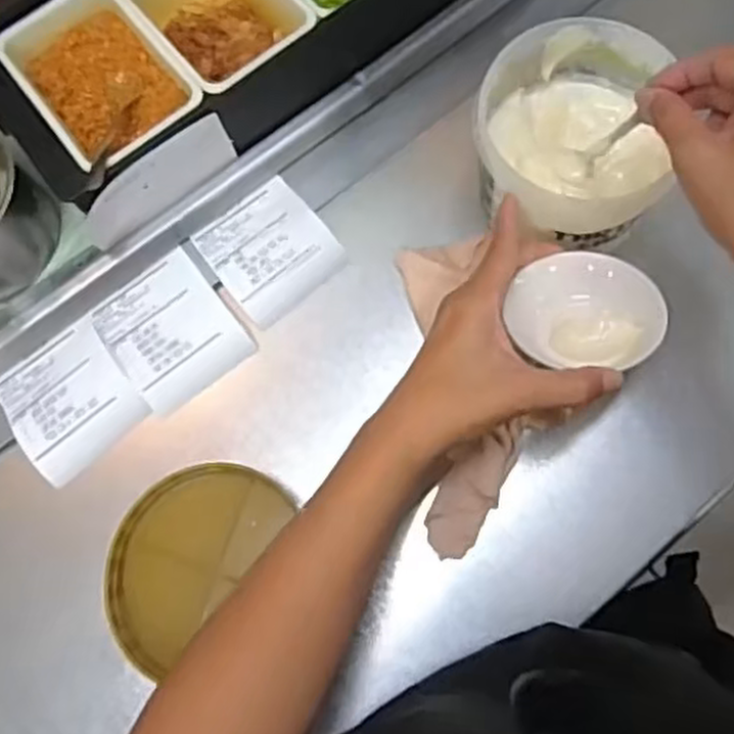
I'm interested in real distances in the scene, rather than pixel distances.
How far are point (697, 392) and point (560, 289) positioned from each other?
0.404 feet

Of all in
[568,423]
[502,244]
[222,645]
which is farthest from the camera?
[568,423]

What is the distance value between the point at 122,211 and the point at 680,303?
1.244 ft

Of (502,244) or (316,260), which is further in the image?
(316,260)

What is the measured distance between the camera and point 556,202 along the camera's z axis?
1.497 feet

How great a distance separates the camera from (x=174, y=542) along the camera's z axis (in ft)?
1.694

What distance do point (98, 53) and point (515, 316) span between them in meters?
0.340

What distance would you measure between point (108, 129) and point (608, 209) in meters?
0.332

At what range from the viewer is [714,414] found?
0.497 metres

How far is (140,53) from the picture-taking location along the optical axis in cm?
53.2

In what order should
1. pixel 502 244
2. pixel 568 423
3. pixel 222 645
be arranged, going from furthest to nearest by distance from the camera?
1. pixel 568 423
2. pixel 502 244
3. pixel 222 645

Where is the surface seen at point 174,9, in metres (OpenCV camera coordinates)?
(-0.144, -0.268, 0.566)

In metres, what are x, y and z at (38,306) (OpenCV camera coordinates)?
(-0.230, -0.045, 0.558)

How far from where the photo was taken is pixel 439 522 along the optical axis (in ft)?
1.634

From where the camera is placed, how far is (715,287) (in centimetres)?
50.0

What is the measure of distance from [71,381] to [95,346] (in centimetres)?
2.8

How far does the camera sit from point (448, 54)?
0.562m

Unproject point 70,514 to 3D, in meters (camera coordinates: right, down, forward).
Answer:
(-0.335, 0.161, 0.931)

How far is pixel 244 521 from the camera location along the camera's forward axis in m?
0.525

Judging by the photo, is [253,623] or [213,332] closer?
[253,623]

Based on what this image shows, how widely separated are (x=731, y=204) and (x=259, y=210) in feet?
1.051

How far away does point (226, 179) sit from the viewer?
0.555m

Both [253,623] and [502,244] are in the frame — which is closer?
[253,623]
